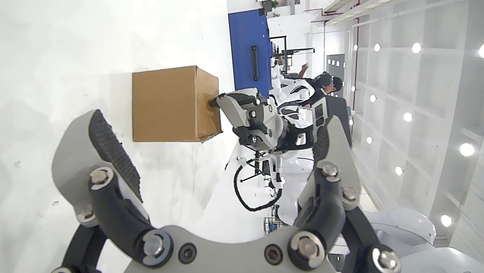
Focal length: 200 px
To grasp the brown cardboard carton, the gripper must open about 86 mm.
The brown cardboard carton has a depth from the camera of 222 mm.
